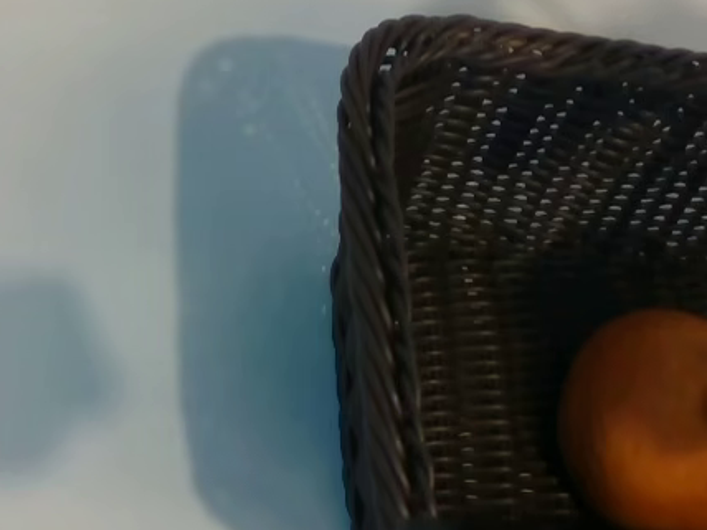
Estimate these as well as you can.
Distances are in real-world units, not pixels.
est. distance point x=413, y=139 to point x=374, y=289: 2.5in
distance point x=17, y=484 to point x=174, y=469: 1.5in
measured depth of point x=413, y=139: 9.1in
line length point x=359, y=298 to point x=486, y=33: 3.0in
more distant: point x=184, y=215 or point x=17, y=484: point x=184, y=215
